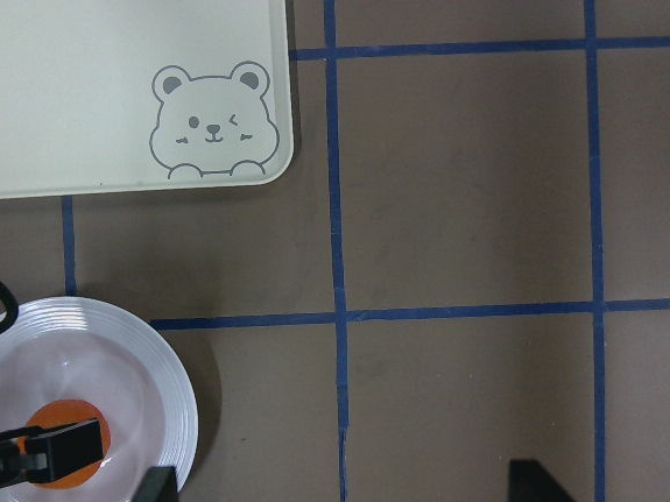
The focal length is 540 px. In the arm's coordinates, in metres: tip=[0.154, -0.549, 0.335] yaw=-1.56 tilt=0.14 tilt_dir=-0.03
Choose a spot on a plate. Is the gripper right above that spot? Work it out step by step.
Plate: pixel (175, 397)
Spot straight below the gripper: (312, 352)
Gap right in the picture ≈ -0.119 m
Gap up in the picture ≈ -0.034 m
Picture right, in the arm's axes = (cos(yaw), sin(yaw)) = (cos(-1.56), sin(-1.56)) = (0.011, -1.000)
Picture up, in the arm's axes = (-sin(yaw), cos(yaw)) = (1.000, 0.011)
Move = gap right * picture right + gap up * picture up = -0.119 * (0.011, -1.000) + (-0.034) * (1.000, 0.011) = (-0.035, 0.119) m
New position = tip + move = (0.154, -0.549) + (-0.035, 0.119) = (0.119, -0.430) m
Distance to move = sqrt((-0.035)^2 + 0.119^2) = 0.124 m
Lined up (within 0.02 m)? 0.124 >= 0.02, so no
